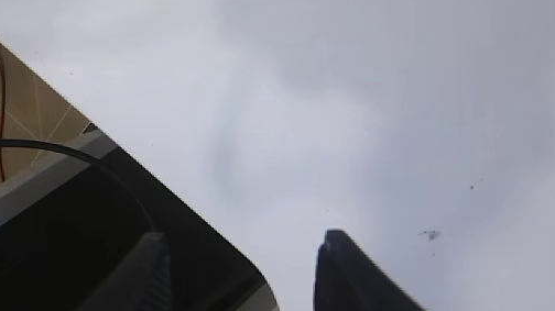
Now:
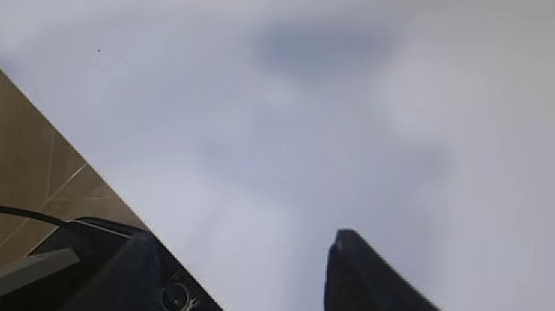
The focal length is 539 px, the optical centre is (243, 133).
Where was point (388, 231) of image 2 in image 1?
[474, 129]
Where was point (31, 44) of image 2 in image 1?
out of view
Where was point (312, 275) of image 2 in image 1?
[360, 201]
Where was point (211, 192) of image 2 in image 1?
[208, 98]
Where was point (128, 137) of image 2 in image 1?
[84, 32]
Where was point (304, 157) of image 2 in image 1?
[336, 29]
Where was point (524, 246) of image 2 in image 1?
out of view
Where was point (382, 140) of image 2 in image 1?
out of view
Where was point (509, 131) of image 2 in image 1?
out of view
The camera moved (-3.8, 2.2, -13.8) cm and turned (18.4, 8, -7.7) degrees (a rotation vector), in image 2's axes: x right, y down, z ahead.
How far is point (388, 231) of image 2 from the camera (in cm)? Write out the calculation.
In image 1: (474, 129)
Lens distortion: small
With the camera's turn undone = (474, 129) rotated by (-18.4, -8, 7.7) degrees = (386, 331)
Shift in y = 331 − 231 = 100 px
Pixels from centre = 331 − 133 = 198 px
Depth = (focal length × move down − pixels from centre × move ahead) / shift = (539 × 2.2 − 198 × (-13.8)) / 100 = (1185.8 − (-2732.4)) / 100 = 3918.2 / 100 = 39.2 cm
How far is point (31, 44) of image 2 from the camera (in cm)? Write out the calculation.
In image 1: out of view, so can't triangulate
Estimated depth ≈ 47.1 cm
